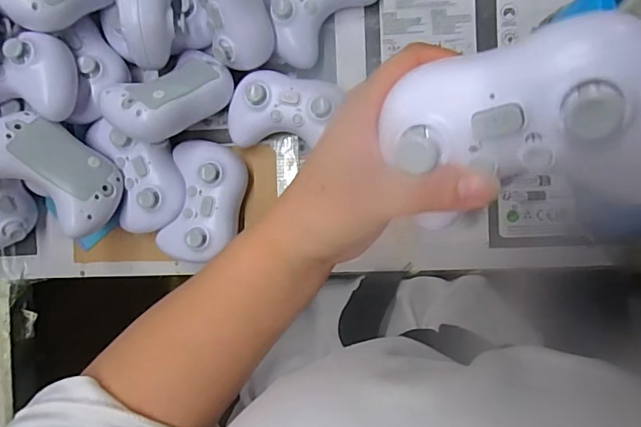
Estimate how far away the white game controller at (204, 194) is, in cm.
42.3
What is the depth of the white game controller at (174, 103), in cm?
40.8
